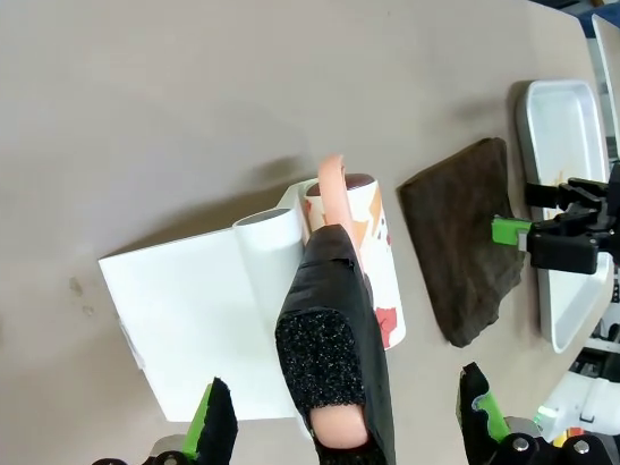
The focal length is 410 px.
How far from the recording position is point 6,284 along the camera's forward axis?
168mm

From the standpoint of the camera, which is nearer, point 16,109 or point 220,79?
point 16,109

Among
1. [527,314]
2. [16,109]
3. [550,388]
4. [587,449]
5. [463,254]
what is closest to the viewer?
[587,449]

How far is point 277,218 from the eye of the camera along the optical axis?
0.16 meters

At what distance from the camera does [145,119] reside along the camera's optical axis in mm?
209

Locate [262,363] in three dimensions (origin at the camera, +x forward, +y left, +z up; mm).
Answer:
(187, 23, -62)

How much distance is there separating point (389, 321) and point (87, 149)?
0.637 feet

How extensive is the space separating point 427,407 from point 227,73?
33.1 cm

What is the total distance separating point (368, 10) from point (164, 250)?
0.25 meters

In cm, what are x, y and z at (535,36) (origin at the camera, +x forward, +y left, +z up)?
(48.2, -32.1, 28.3)

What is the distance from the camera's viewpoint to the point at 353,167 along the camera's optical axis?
292mm

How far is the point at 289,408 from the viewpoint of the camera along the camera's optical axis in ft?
0.62

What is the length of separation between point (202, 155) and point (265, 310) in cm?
10.7

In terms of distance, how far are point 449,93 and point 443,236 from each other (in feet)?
0.45

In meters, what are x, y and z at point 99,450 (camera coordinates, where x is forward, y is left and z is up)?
(0.194, 0.123, -0.126)

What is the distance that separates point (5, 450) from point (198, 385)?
126 millimetres

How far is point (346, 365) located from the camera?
0.10 metres

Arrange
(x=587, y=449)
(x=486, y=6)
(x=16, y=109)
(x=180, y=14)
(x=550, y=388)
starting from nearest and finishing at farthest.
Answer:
(x=587, y=449)
(x=16, y=109)
(x=180, y=14)
(x=486, y=6)
(x=550, y=388)

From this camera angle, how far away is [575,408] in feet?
2.20

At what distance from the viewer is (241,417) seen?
20.2 centimetres

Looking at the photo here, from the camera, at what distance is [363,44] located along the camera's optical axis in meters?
0.29

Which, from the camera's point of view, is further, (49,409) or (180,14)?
(180,14)

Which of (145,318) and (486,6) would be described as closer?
(145,318)
